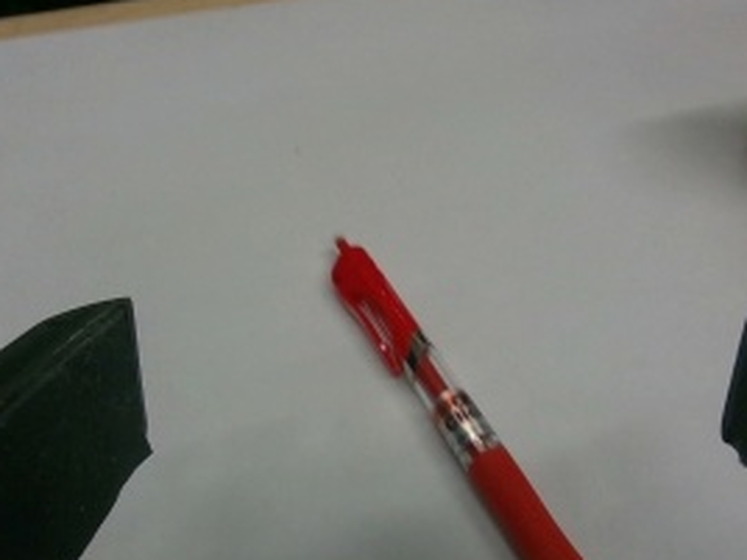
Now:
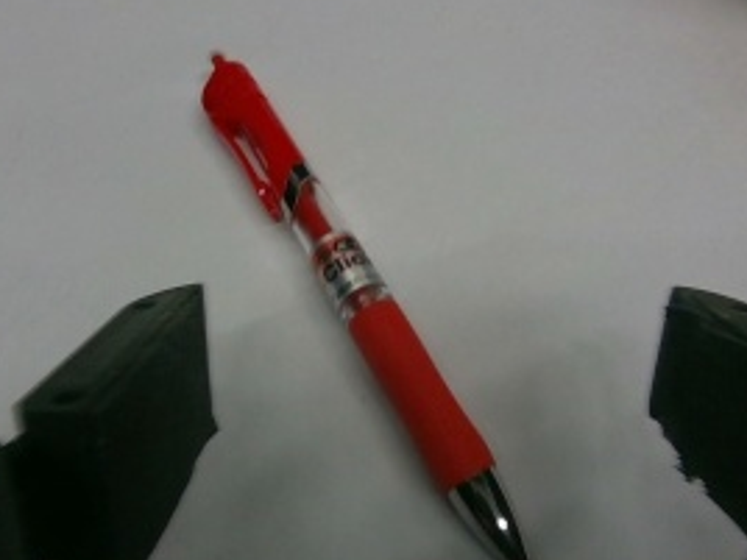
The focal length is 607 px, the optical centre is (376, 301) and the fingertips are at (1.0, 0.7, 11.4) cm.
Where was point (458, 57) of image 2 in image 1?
[535, 240]
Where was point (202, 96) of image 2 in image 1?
[330, 272]
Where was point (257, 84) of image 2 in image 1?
[376, 264]
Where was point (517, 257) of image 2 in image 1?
[601, 411]
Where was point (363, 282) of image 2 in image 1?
[478, 432]
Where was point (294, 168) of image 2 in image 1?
[415, 333]
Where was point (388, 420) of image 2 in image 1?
[502, 549]
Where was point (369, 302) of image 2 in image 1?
[484, 448]
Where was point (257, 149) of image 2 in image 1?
[379, 316]
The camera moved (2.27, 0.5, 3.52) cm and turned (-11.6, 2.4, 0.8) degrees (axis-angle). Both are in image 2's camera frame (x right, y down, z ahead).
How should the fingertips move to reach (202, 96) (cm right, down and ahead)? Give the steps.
Same point in image 1: (330, 272)
Lens distortion: small
With the camera's turn undone = (330, 272) rotated by (11.6, -2.4, -0.8) degrees = (301, 146)
Shift in x = 301 - 202 = 99 px
Pixels from centre = 301 - 376 = -75 px
Depth = (focal length · move right - pixels from centre · move ahead) / shift = (607 · 2.27 - (-75) · 3.52) / 99 = (1377.89 - (-264)) / 99 = 1641.89 / 99 = 16.6 cm
Right of the camera = (x - centre x) · depth / focal length = (202 - 376) · 16.6 / 607 = -4.8 cm
Down from the camera = (y - centre y) · depth / focal length = (96 - 301) · 16.6 / 607 = -5.6 cm
From the fingertips = (right, down, depth) - fingertips = (-4.8, -5.6, 16.6) - (1.0, 0.7, 11.4) = (-5.8, -6.3, 5.2) cm
Would closing now pinch that exact spot? no
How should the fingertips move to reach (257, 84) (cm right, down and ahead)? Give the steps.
Same point in image 1: (376, 264)
Lens distortion: small
With the camera's turn undone = (376, 264) rotated by (11.6, -2.4, -0.8) degrees = (349, 137)
Shift in x = 349 - 257 = 92 px
Pixels from centre = 349 - 376 = -27 px
Depth = (focal length · move right - pixels from centre · move ahead) / shift = (607 · 2.27 - (-27) · 3.52) / 92 = (1377.89 - (-95.04)) / 92 = 1472.93 / 92 = 16.0 cm
Right of the camera = (x - centre x) · depth / focal length = (257 - 376) · 16.0 / 607 = -3.1 cm
Down from the camera = (y - centre y) · depth / focal length = (84 - 301) · 16.0 / 607 = -5.7 cm
From the fingertips = (right, down, depth) - fingertips = (-3.1, -5.7, 16.0) - (1.0, 0.7, 11.4) = (-4.1, -6.4, 4.6) cm
Would closing now pinch that exact spot? no
